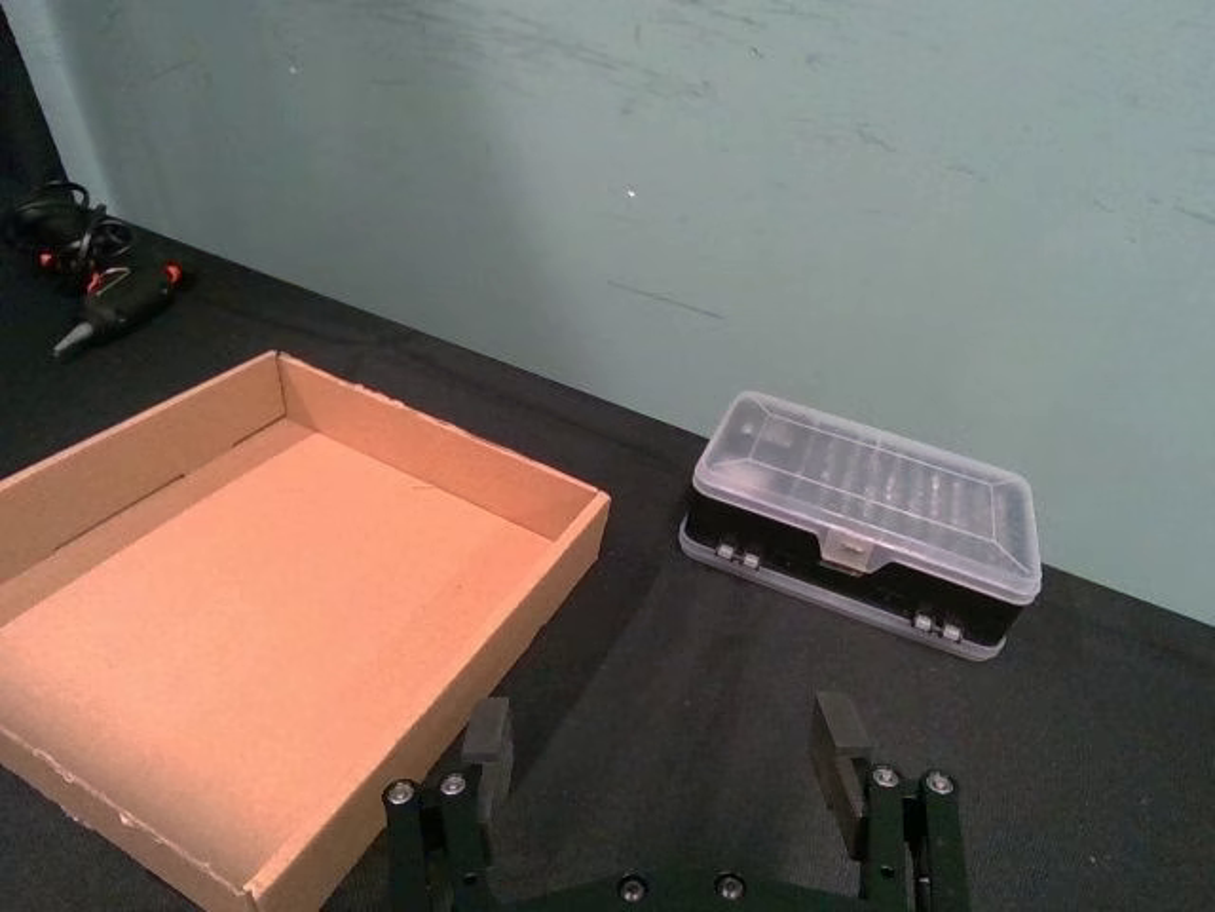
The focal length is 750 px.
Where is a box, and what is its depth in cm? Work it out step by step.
Position in the image: (272, 584)
Opposite edges: (68, 812), (391, 402)
Apparent size = sqrt((391 - 68)^2 + (812 - 402)^2) = 522 px
True size: about 20.8 cm
Distance = focal length * true size / apparent size = 750 * 20.8 / 522 = 29.9 cm
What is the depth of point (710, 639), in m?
0.330
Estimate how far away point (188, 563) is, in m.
0.318
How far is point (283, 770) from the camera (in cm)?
25.2
